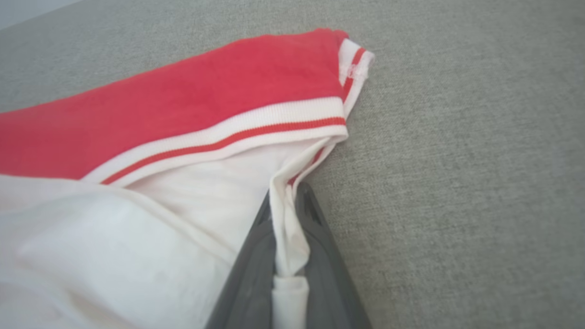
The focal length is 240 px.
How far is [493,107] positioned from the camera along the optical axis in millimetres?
102

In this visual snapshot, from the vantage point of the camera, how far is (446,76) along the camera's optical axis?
4.47 inches

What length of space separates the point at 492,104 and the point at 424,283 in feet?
0.28

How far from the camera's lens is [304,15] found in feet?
0.50

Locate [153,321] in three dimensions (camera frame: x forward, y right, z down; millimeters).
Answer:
(80, -50, 56)

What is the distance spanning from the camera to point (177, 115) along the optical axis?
11.5 centimetres

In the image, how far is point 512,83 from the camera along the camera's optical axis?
107mm

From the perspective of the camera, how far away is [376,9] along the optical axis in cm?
14.6

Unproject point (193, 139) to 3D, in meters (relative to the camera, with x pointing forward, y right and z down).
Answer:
(0.109, -0.045, -0.011)

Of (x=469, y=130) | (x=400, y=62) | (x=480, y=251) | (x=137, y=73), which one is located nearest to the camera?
(x=480, y=251)

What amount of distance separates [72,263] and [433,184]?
0.15 meters

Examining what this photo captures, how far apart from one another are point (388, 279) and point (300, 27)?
0.470 feet

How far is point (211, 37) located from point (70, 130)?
0.10m

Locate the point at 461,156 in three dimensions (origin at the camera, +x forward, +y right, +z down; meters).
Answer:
(0.094, 0.069, -0.003)

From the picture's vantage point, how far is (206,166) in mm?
105

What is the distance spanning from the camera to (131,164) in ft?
0.36

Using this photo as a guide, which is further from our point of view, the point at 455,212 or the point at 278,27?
the point at 278,27

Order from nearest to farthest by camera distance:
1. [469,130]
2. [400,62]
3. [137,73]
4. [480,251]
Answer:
1. [480,251]
2. [469,130]
3. [400,62]
4. [137,73]

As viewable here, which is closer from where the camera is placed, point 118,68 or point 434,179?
point 434,179

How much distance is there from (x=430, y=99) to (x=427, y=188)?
0.147ft

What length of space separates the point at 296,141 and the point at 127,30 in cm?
17.6

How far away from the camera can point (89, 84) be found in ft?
0.51
